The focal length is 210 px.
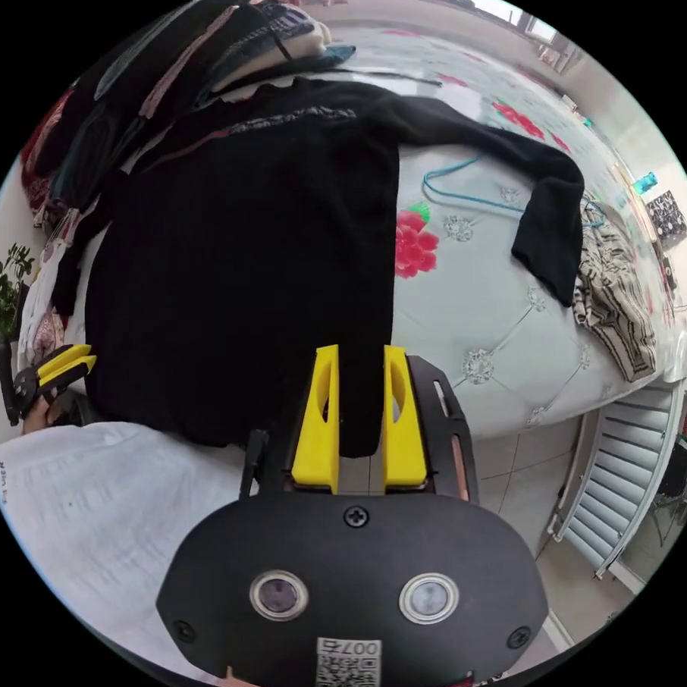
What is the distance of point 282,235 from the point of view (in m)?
0.192

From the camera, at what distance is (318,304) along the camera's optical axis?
19.3 centimetres

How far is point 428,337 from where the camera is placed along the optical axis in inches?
7.59

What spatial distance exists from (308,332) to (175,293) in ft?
0.558

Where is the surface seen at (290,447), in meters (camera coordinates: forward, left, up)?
(0.066, 0.018, -0.035)

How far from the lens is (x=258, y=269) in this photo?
0.634 ft

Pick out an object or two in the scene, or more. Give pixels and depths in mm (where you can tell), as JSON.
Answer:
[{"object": "hanger", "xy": [470, 185]}, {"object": "bed cover", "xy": [499, 313], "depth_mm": 190}, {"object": "garment", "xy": [616, 307]}]

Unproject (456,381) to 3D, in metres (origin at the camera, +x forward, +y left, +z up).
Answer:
(0.188, -0.110, -0.036)

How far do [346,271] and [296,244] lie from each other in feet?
0.187

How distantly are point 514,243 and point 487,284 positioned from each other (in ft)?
0.243

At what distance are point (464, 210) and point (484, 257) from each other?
0.209ft

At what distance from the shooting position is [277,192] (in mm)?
188

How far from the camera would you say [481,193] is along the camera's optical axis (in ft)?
0.656

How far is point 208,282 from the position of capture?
0.196m

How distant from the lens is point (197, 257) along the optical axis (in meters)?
0.194
